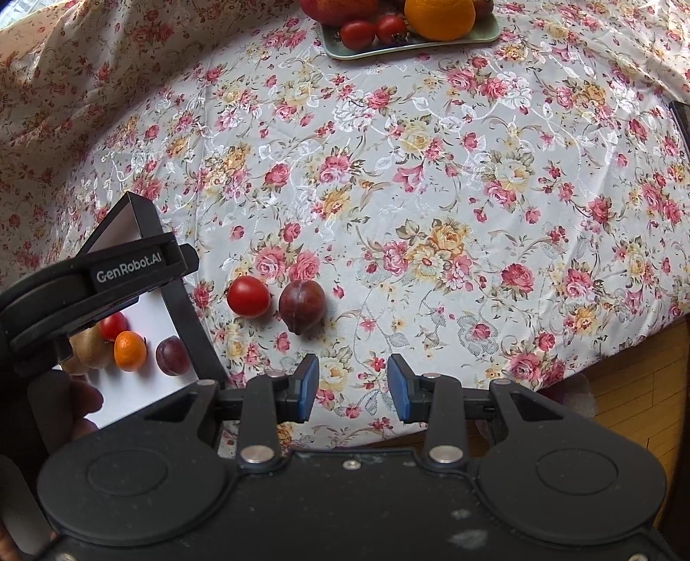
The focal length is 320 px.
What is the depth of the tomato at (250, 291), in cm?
24.2
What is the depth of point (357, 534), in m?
0.038
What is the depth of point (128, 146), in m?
0.310
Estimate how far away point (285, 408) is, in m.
0.089
